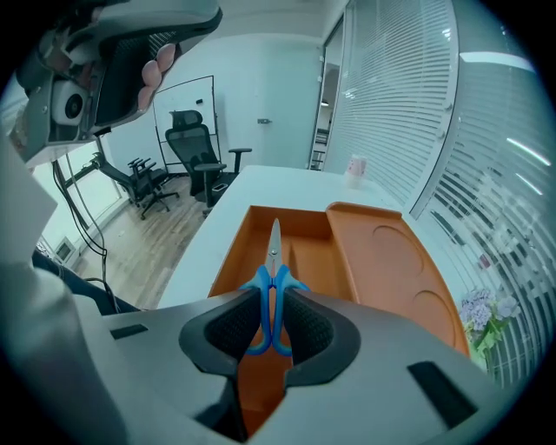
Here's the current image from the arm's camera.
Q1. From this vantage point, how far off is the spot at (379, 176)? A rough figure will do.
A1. ~51 cm

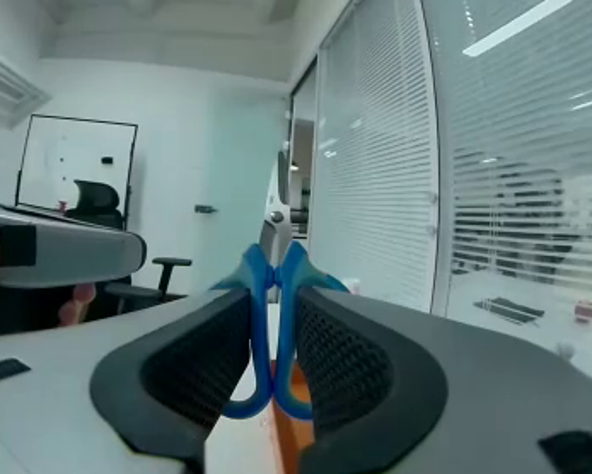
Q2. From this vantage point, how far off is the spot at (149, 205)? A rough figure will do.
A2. ~228 cm

